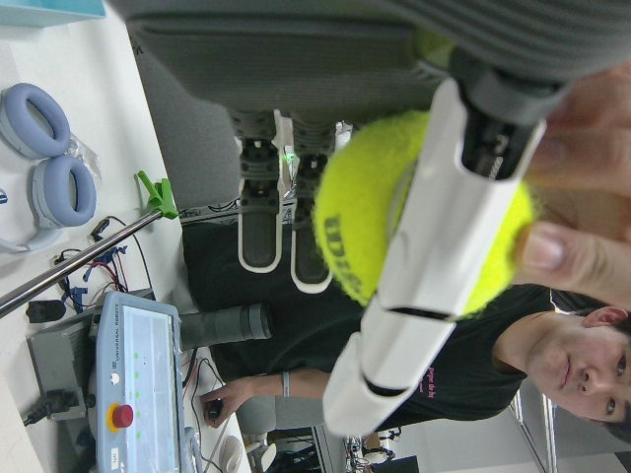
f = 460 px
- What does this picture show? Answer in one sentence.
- In a sideways view, a robotic hand and some human fingers are around a yellow-green tennis ball, with a person in black, a control tablet with a red button and a pair of headphones behind.
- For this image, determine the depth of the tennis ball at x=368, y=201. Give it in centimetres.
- It's roughly 10.1cm from the lens.
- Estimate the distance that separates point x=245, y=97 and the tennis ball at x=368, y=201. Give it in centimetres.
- roughly 3.5cm
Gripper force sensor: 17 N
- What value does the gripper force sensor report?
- 17 N
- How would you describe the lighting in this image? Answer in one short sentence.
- The scene is brightly and evenly lit, as in an indoor room.
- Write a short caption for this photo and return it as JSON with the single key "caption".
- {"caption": "A robotic hand holding a tennis ball in a workspace, with a person in a black T-shirt in the background"}
